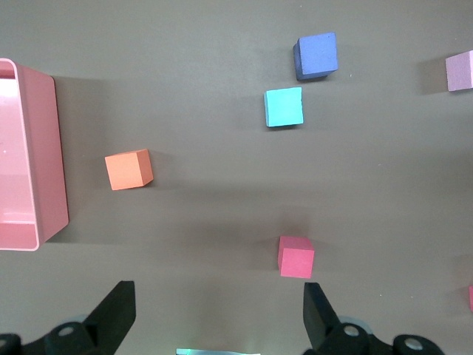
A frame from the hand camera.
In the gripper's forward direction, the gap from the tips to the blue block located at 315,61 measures 322 mm.
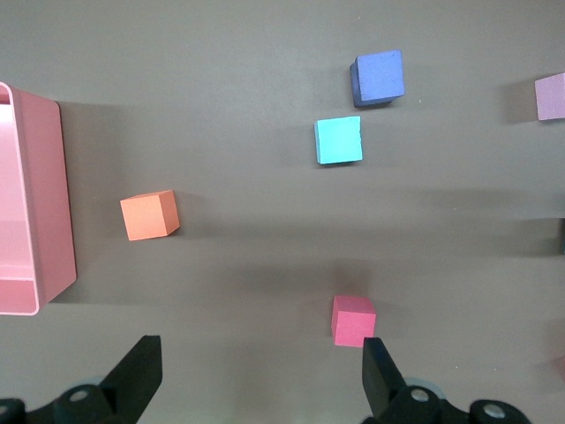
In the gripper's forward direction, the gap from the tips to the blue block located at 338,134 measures 321 mm.
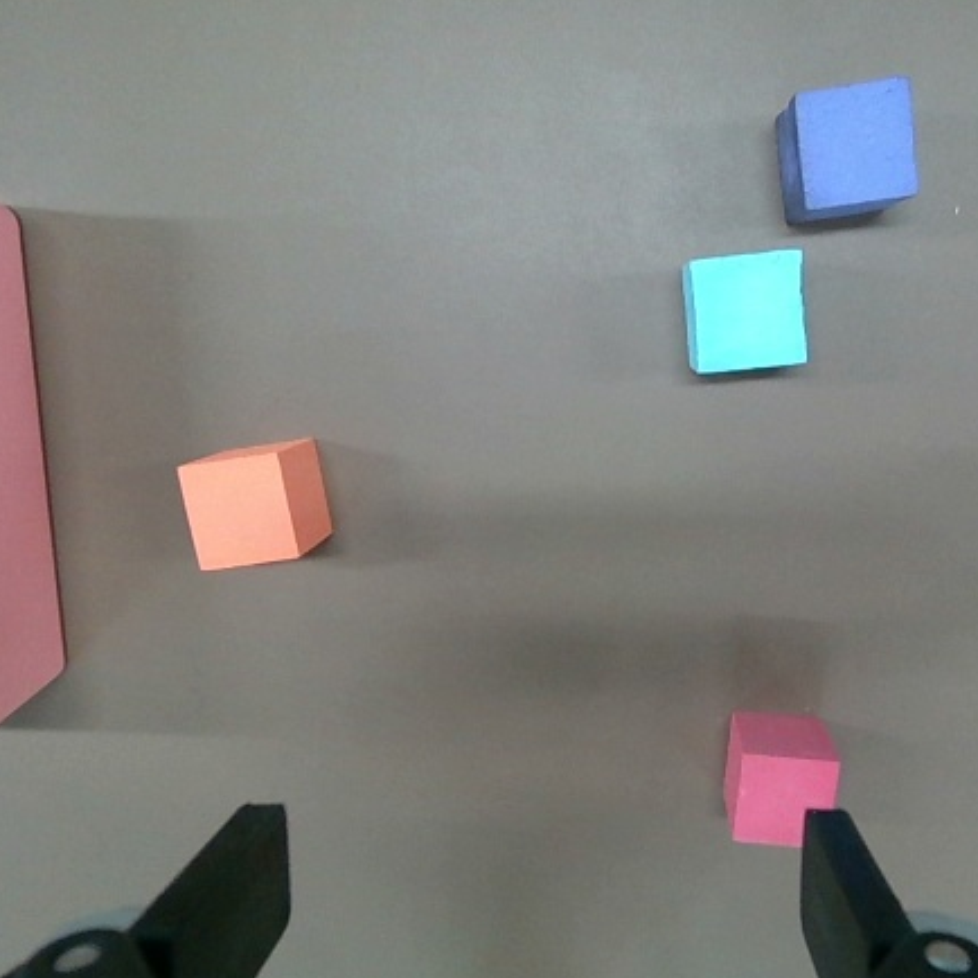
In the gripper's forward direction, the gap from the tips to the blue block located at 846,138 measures 300 mm.
